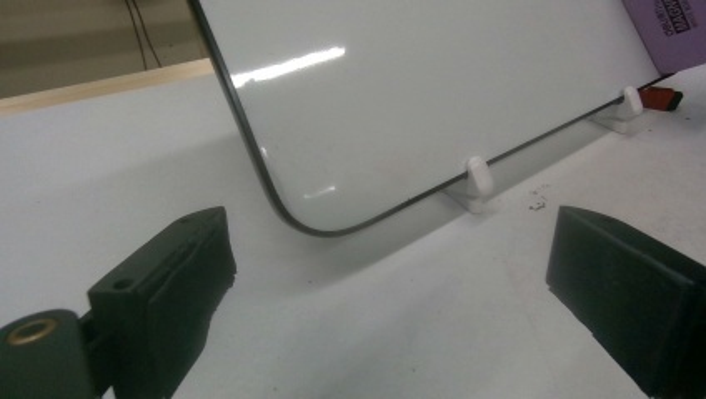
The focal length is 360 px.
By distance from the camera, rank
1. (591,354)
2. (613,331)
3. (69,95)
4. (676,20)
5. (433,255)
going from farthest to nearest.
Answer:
(69,95) → (676,20) → (433,255) → (591,354) → (613,331)

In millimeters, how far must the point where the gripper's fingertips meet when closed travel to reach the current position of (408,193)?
82

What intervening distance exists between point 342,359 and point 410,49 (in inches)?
6.33

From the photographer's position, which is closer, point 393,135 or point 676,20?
point 393,135

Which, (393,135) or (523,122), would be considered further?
(523,122)

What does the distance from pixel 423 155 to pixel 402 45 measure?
60mm

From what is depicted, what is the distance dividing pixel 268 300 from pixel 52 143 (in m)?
0.227

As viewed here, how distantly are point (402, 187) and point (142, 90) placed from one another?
277 mm

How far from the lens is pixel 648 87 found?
31.3cm

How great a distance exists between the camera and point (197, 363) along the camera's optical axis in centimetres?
15.6

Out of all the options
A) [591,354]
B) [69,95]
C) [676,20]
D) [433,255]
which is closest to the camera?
[591,354]

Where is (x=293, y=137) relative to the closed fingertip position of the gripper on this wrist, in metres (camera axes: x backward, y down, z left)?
(-0.055, -0.037, 0.037)

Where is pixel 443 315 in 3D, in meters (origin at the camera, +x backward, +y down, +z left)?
(-0.173, 0.055, -0.043)

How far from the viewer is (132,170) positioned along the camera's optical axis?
251 millimetres

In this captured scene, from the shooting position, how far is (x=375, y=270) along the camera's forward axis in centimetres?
19.2

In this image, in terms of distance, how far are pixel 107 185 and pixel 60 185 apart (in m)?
0.031

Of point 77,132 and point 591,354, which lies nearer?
point 591,354

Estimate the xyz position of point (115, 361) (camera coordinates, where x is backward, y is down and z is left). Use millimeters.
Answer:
(-61, 28, 41)

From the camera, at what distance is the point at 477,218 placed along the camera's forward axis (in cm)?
22.1

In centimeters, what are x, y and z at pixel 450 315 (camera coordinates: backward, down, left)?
(-17.3, 5.5, -4.7)

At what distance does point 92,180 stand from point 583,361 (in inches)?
11.89

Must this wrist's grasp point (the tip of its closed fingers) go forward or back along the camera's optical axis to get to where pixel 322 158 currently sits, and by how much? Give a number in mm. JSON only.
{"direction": "forward", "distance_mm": 60}

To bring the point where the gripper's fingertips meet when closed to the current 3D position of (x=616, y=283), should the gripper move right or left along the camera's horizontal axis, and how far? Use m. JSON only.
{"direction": "right", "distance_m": 0.045}

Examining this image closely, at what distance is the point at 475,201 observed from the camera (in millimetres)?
216

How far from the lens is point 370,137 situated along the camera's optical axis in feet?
0.605

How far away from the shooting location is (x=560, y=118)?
0.244m

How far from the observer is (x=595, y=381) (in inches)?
5.92
